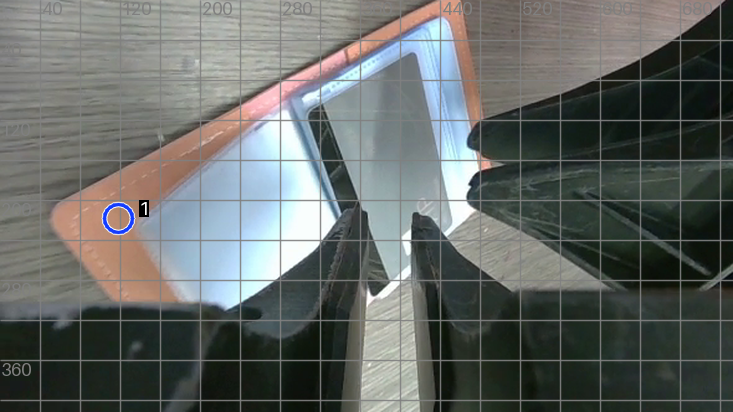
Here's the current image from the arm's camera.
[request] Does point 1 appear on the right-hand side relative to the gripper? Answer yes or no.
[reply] no
